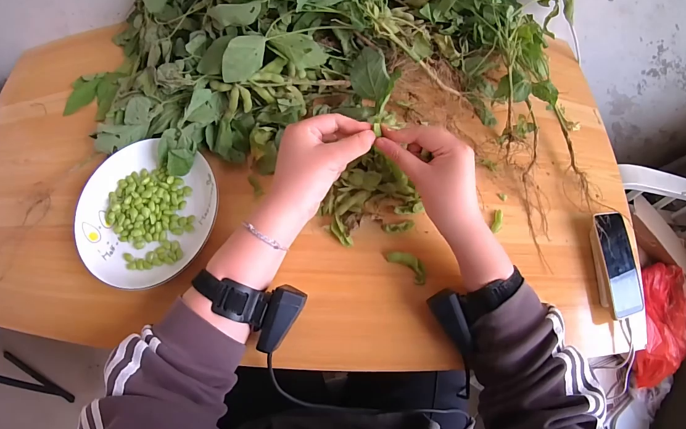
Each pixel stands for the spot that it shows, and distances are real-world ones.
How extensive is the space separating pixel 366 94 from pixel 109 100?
1.322 feet

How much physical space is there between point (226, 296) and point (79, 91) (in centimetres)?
48.1

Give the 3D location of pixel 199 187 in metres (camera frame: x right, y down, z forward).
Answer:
(-0.176, -0.036, 0.444)

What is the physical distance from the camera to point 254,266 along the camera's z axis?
1.150 ft

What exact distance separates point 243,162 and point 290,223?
0.512 ft

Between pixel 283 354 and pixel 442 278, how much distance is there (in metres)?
0.203

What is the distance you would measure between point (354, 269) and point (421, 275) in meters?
0.078

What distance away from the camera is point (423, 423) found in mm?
497

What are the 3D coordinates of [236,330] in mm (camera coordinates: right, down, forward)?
(-102, 112, 343)

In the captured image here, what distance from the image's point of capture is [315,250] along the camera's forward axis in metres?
0.443

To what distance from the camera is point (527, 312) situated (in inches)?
13.54

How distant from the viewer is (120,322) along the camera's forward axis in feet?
1.282

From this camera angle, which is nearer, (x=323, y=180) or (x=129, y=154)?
(x=323, y=180)

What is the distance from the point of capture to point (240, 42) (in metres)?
0.420

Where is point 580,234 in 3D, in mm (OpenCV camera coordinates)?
(343, 21, 469)

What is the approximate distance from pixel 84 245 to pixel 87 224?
0.095 ft

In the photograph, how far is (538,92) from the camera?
1.598ft

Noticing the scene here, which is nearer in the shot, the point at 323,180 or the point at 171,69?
the point at 323,180

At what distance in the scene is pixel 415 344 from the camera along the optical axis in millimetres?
412

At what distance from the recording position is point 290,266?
17.34 inches
